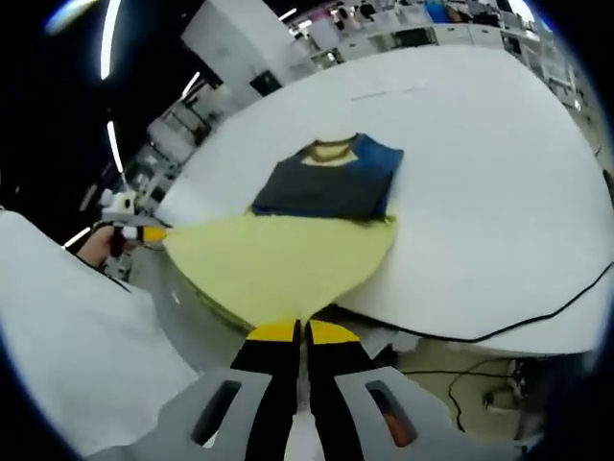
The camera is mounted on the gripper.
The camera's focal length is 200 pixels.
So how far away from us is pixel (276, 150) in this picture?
Roughly 0.601 metres
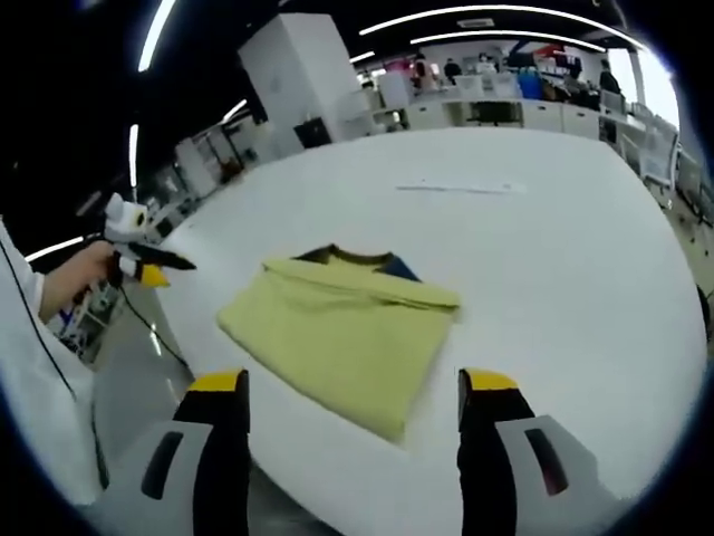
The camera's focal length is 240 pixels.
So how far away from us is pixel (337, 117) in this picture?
Roughly 2.547 metres
